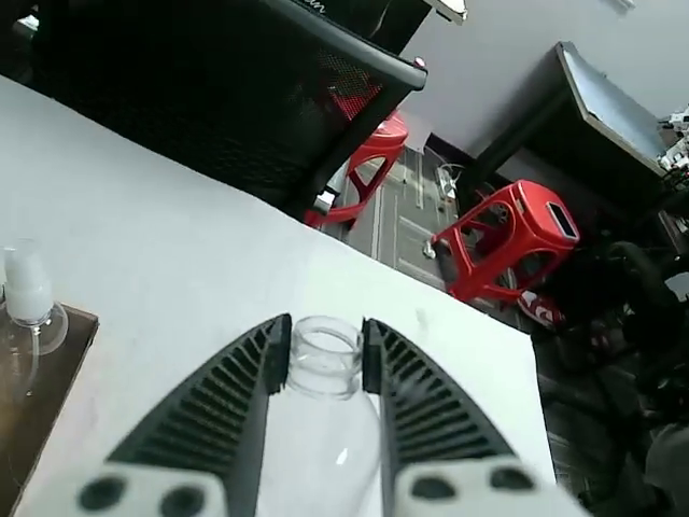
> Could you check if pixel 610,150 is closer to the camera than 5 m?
Yes
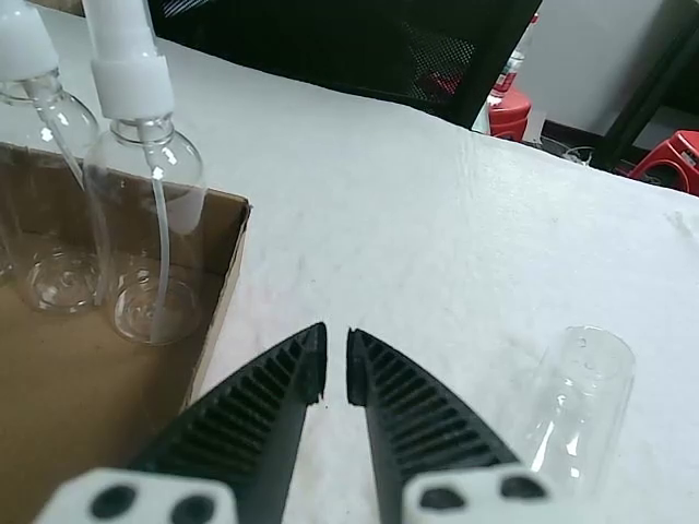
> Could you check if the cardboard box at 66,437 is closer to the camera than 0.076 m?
No
